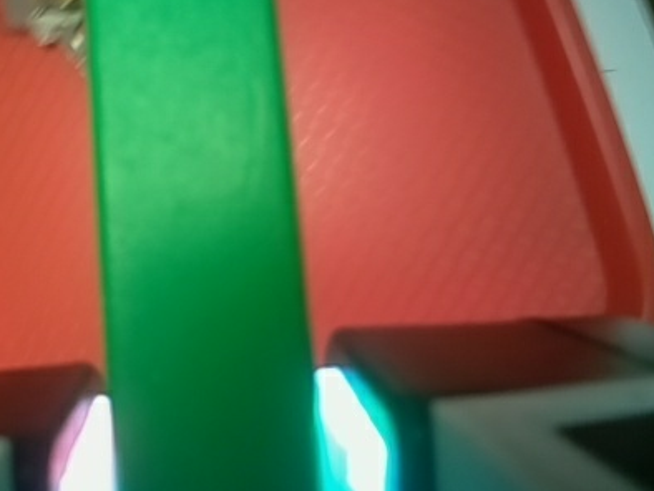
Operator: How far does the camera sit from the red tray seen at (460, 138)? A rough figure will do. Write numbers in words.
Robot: Two hundred sixty-four millimetres.
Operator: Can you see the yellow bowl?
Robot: No.
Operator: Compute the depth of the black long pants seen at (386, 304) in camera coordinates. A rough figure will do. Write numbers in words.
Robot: Not in the image.
